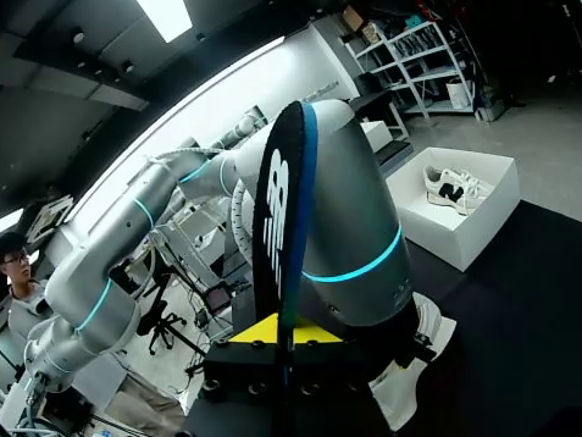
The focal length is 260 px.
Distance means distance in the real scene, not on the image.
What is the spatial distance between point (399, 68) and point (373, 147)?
334.5cm

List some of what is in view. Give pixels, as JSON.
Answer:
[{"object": "insole", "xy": [281, 215]}]

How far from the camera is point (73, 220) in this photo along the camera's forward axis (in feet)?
13.248

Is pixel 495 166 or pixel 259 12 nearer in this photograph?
pixel 495 166

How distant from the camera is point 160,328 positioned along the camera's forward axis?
267.4 cm

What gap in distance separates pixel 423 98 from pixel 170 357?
5.255 meters

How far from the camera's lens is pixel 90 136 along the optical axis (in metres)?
3.668

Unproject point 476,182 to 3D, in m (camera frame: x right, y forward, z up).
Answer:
(0.540, 0.600, 0.106)

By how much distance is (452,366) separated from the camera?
35.6cm

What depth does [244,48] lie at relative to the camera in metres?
3.865

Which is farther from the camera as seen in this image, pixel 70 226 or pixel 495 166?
pixel 70 226

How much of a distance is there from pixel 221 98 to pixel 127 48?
1989mm

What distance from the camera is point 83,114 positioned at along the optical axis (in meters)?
2.901

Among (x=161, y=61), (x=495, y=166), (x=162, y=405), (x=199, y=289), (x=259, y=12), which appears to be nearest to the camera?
(x=495, y=166)

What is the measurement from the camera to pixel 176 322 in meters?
2.902

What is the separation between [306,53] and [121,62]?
3.257 m

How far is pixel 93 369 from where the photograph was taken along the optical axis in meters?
0.788

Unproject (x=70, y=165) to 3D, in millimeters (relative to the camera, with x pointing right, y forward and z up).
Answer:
(-4492, 3695, 1102)
